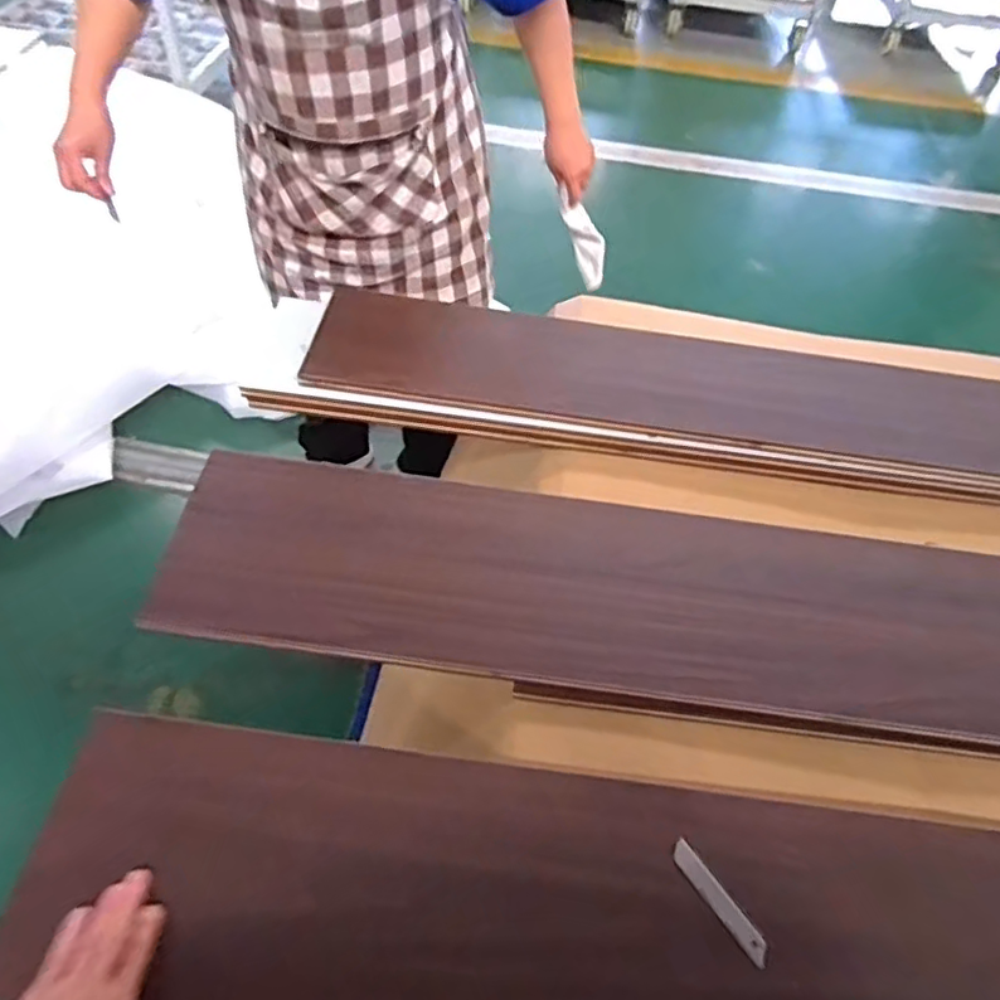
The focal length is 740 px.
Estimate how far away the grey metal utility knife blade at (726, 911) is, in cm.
60.8
